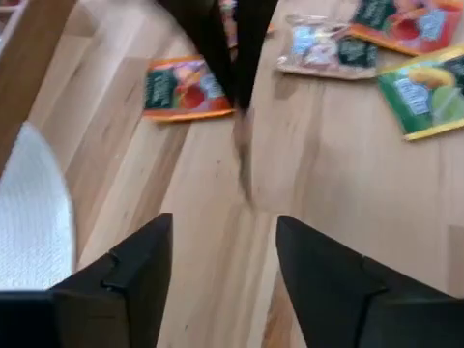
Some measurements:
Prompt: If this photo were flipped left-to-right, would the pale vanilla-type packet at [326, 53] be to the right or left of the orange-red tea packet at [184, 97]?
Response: Left.

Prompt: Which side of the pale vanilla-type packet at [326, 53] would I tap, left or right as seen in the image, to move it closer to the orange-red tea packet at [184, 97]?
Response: Right.

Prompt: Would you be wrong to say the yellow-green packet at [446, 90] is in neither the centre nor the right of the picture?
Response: Yes.

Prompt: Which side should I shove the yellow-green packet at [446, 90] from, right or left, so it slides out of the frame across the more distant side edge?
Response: Right.

